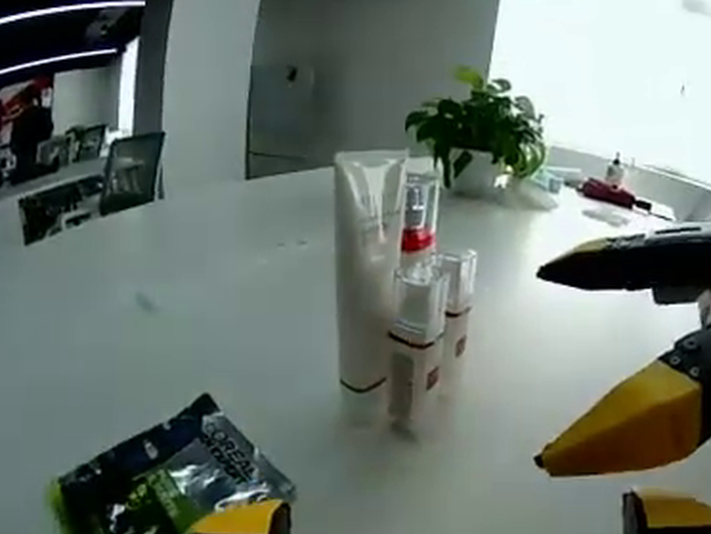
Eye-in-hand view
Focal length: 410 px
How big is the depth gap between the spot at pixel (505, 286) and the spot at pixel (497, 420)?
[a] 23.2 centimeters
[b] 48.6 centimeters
a
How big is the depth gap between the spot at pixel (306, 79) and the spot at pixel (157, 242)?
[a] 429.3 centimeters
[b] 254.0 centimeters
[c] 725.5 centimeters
b
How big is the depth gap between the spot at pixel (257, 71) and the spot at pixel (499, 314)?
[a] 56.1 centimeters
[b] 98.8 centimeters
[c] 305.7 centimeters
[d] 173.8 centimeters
c
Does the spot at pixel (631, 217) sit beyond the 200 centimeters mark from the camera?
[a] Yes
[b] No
b
